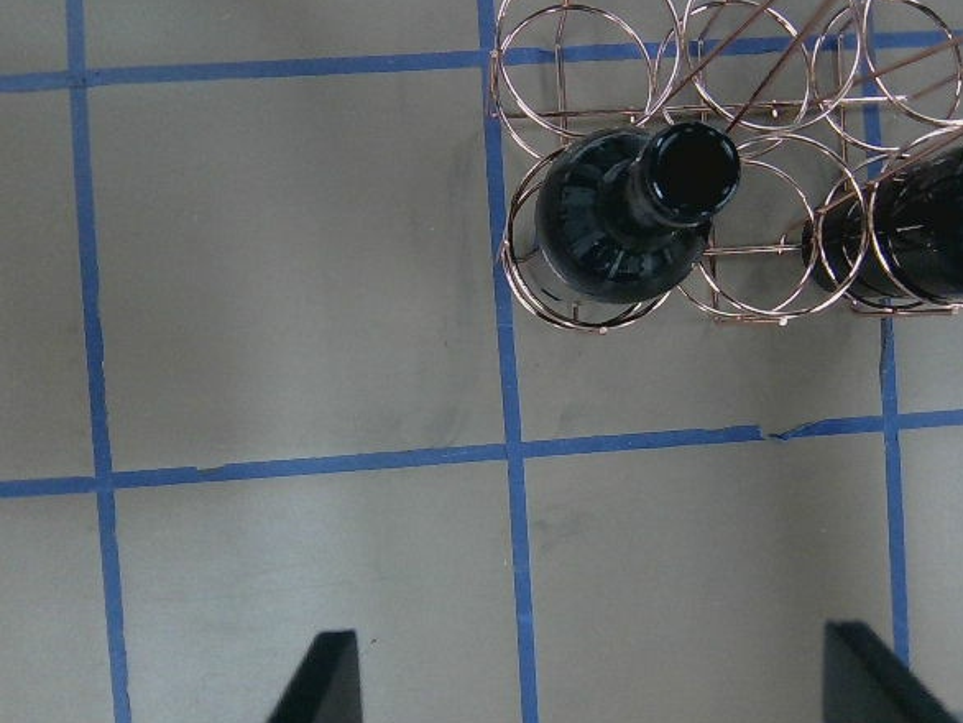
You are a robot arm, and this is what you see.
Operator: Quick sanity check: is the basket @ [774, 64] closer than 70 centimeters to the end effector tips?
A) Yes
B) No
Robot: A)
